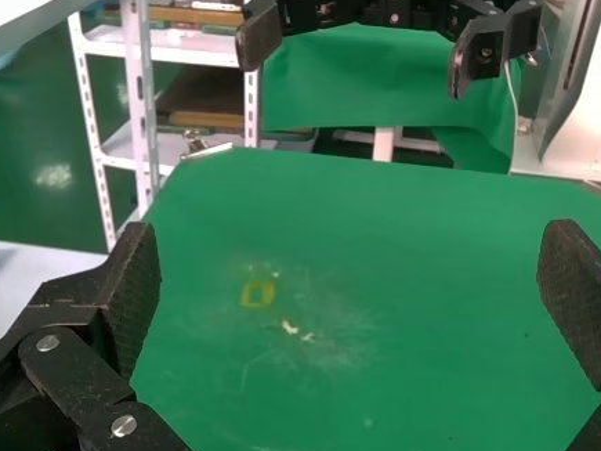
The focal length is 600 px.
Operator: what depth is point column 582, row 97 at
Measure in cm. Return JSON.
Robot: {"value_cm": 191.4}
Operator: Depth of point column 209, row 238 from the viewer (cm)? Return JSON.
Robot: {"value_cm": 65.9}
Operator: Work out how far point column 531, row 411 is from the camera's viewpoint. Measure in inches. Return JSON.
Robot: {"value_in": 19.8}
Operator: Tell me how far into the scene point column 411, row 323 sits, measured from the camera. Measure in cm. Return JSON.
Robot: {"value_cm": 57.4}
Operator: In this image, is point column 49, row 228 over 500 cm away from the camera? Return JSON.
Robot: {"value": false}
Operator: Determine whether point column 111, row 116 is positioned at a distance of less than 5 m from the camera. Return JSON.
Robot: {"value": true}
